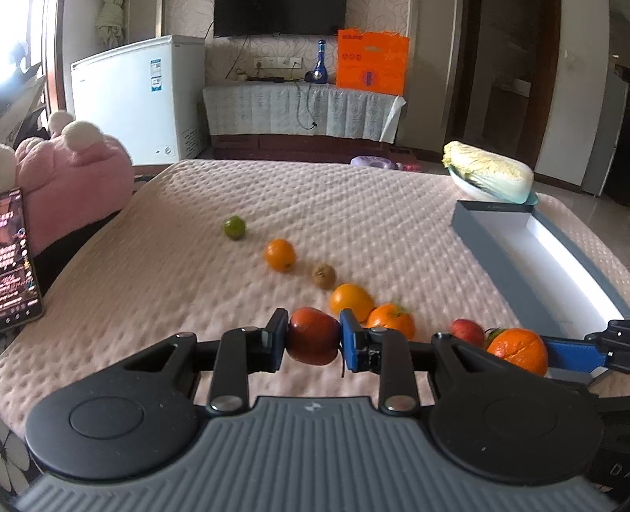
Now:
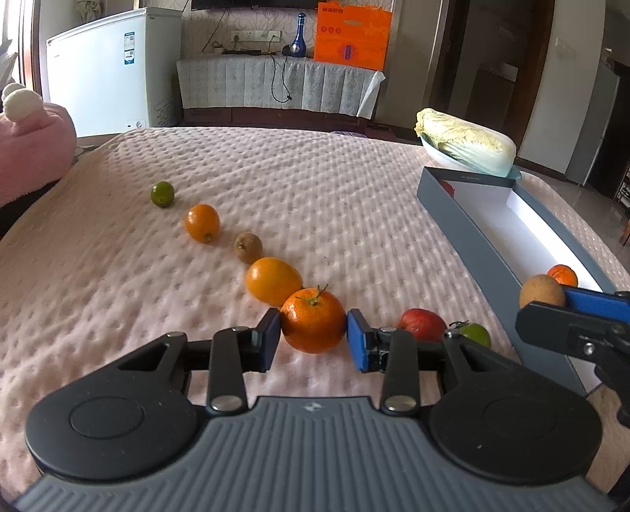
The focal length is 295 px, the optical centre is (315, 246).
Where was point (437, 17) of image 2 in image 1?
[450, 39]
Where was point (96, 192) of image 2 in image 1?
[163, 222]
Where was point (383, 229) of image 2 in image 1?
[427, 256]
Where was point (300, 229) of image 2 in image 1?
[361, 258]
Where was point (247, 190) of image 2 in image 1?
[309, 224]
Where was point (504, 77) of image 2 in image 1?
[517, 93]
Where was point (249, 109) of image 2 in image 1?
[275, 136]
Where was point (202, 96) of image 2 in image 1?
[229, 123]
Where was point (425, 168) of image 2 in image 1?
[459, 202]
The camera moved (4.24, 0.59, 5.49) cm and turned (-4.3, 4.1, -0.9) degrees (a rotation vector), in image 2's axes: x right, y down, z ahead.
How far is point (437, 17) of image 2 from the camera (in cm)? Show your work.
Same point in image 1: (450, 39)
Lens distortion: too large to triangulate
Estimated depth ≈ 146.5 cm
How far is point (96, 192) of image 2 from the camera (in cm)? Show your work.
Same point in image 1: (163, 222)
Lens distortion: too large to triangulate
Estimated depth ≈ 28.6 cm
